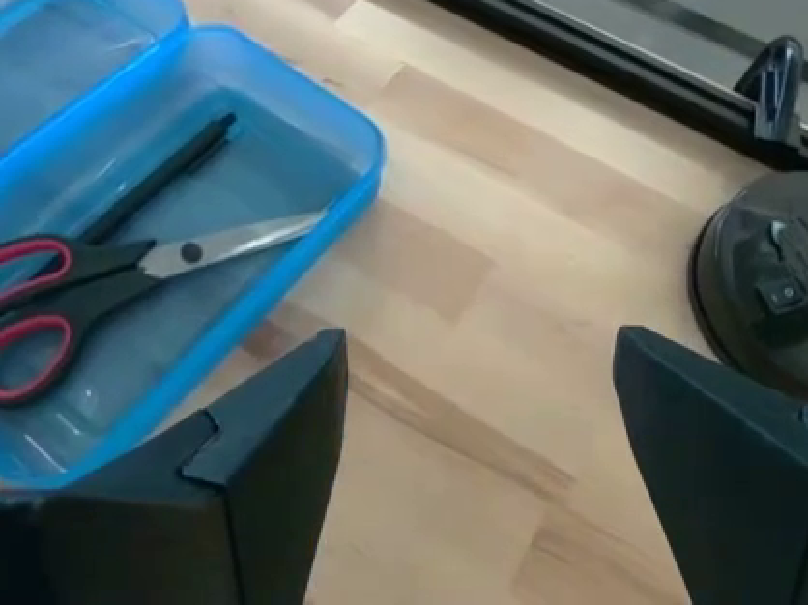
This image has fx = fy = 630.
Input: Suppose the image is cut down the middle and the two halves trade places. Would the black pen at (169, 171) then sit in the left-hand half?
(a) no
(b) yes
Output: (a)
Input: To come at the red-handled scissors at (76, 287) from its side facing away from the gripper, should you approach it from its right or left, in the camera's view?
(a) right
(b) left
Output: (b)
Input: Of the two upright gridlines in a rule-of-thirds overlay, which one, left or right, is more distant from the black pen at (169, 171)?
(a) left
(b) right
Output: (b)
